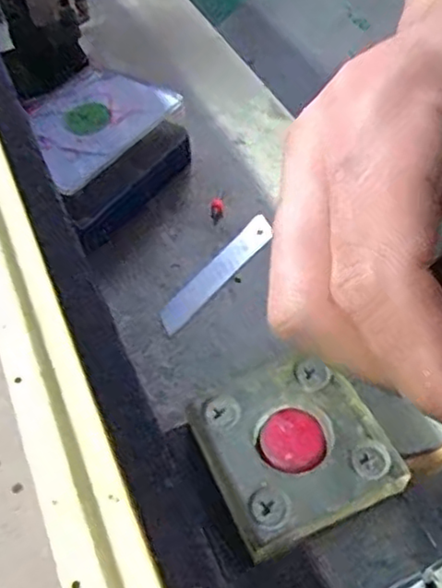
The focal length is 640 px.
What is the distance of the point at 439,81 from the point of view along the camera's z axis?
144mm

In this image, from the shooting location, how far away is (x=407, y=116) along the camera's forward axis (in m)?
0.142

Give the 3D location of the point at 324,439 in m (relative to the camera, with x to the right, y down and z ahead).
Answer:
(0.025, 0.034, 0.153)

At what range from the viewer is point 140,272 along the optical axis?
0.378 metres

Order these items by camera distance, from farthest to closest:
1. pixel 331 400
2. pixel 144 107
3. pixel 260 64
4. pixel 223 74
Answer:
pixel 260 64
pixel 223 74
pixel 144 107
pixel 331 400

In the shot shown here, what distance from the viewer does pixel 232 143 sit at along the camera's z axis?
1.479 feet

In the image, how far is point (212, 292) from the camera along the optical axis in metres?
0.369

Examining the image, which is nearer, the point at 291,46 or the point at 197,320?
the point at 197,320

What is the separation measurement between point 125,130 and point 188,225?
0.070 meters

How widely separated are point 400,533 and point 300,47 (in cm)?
180.0

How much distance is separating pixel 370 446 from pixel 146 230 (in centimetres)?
27.4

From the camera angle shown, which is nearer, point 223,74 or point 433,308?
point 433,308

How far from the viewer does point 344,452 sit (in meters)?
0.151

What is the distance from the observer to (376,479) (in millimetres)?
147

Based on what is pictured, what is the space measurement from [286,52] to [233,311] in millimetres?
1563

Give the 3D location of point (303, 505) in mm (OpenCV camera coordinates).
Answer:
(18, 47, 144)

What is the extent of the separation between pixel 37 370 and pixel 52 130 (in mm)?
278

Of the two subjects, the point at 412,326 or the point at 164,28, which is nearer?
the point at 412,326

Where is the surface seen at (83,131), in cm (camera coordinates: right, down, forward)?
(-8.4, -10.0, 38.7)

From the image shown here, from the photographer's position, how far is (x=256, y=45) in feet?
5.729

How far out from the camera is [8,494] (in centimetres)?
11.8

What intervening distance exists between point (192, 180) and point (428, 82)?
0.971 feet

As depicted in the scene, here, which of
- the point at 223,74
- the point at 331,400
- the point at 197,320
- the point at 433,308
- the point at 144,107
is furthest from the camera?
the point at 223,74
